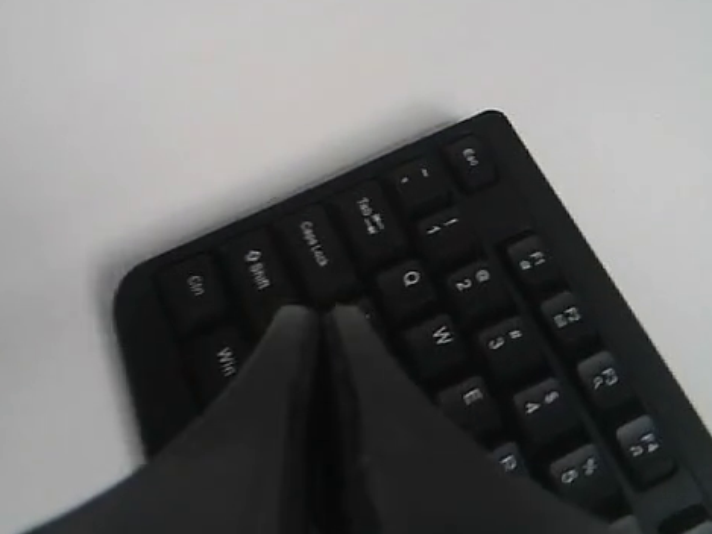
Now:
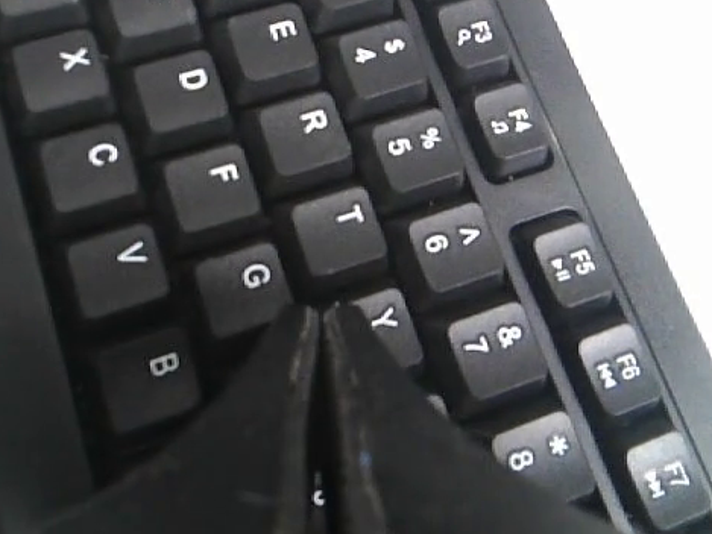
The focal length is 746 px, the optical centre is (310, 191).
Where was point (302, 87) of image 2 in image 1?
[497, 433]
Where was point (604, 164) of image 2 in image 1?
out of view
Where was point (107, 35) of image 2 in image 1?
hidden
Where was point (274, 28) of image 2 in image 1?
[470, 394]
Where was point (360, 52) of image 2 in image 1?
[532, 403]
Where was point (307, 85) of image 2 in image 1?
[499, 431]
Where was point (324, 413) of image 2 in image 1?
on the gripper
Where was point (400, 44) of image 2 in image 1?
[557, 393]
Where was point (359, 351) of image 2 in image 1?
on the gripper
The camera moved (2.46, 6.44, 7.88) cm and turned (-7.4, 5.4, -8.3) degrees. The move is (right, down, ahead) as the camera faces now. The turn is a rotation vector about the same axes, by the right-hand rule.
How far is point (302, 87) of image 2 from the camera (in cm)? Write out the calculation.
Match in image 1: (497, 433)
Lens distortion: small
With the camera's turn undone = (497, 433) rotated by (7.4, -5.4, 8.3) degrees = (391, 345)
Disparity in y = 345 − 87 = 258 px
Pixels from centre = 345 − 191 = 154 px
Depth = (focal length × move down − pixels from centre × move ahead) ÷ disparity = (746 × 6.44 − 154 × 7.88) ÷ 258 = (4804.24 − 1213.52) ÷ 258 = 3590.72 ÷ 258 = 13.9 cm
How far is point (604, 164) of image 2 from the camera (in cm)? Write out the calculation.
Match in image 1: out of view, so can't triangulate
Depth ≈ 14.3 cm
